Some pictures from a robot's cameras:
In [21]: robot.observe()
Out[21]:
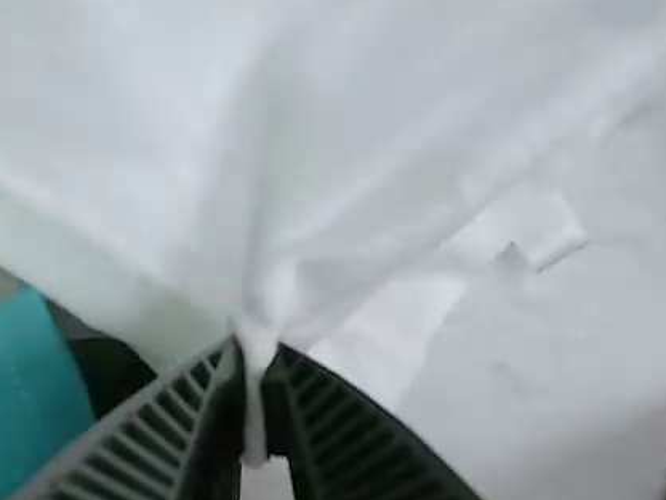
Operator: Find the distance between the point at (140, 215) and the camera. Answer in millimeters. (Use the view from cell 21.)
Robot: approximately 134 millimeters
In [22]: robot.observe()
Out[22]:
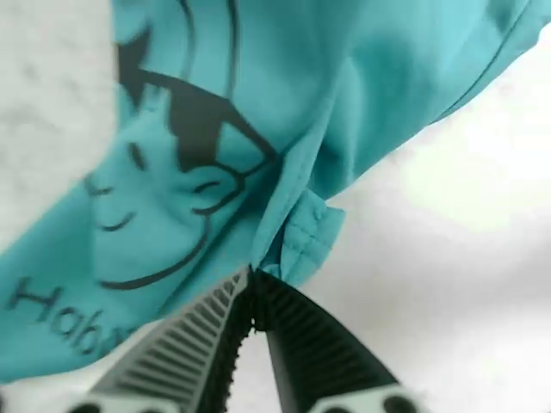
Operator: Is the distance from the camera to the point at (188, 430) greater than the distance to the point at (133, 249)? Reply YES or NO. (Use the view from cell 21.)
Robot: NO
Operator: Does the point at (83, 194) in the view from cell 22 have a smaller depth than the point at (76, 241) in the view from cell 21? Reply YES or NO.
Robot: NO
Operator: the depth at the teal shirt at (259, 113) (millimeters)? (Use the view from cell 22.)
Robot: approximately 142 millimeters
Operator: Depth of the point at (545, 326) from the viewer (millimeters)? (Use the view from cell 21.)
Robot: approximately 189 millimeters
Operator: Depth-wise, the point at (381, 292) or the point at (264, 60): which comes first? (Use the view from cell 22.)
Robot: the point at (264, 60)
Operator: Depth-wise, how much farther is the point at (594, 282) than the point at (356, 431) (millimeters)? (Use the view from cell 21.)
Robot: approximately 84 millimeters
